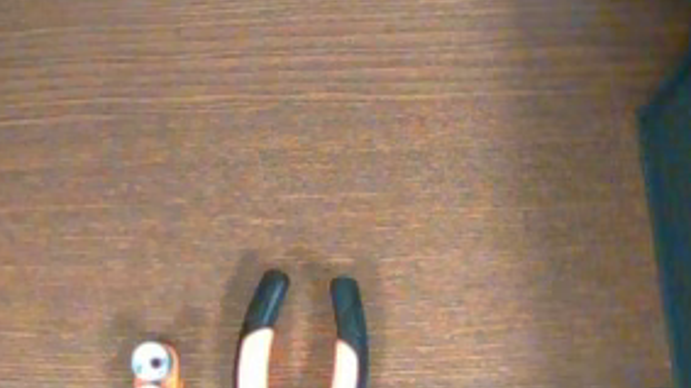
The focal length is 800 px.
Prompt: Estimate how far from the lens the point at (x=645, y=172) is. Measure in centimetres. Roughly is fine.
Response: 36 cm.

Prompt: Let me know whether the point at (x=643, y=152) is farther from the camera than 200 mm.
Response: Yes.

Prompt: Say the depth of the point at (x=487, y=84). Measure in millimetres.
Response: 375 mm.

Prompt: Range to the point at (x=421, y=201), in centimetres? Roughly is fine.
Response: 36 cm.

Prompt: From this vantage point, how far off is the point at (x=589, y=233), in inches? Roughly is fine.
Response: 14 in.

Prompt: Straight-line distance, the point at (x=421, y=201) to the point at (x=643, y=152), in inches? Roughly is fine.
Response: 4 in.

